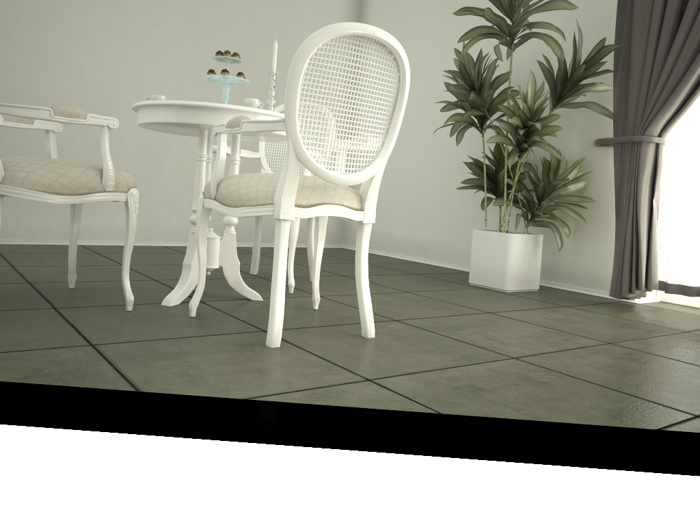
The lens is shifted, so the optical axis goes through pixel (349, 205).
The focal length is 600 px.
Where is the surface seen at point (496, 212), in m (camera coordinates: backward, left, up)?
(-4.46, -1.08, -0.05)

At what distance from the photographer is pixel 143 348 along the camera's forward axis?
182 centimetres

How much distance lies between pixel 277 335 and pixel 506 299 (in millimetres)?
1759

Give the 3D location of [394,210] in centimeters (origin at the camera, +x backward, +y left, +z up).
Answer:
(-540, -39, -4)

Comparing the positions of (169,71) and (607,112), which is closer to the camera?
(607,112)

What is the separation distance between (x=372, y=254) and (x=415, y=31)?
2.02 metres

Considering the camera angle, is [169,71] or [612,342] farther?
[169,71]

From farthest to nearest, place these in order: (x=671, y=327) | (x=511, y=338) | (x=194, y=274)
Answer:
(x=671, y=327) → (x=194, y=274) → (x=511, y=338)

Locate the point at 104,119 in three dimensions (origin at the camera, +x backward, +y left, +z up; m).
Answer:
(-2.21, 0.90, 0.31)

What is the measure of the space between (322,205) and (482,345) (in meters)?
0.77

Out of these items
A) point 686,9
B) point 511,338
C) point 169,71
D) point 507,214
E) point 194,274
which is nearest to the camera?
point 511,338

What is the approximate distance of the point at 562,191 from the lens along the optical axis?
3.78m

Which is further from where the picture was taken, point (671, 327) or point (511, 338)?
point (671, 327)

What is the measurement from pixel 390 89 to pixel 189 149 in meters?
3.28

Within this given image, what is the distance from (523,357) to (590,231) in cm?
205

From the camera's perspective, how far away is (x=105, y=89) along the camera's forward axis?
462 cm

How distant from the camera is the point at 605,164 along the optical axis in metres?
3.77

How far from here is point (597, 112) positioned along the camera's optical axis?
3.53 m

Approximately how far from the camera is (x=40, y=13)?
433 cm

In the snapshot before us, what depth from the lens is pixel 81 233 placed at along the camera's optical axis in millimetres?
4568

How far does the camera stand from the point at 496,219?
4451mm

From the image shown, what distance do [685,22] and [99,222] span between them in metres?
4.11

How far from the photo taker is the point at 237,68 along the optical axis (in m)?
5.24
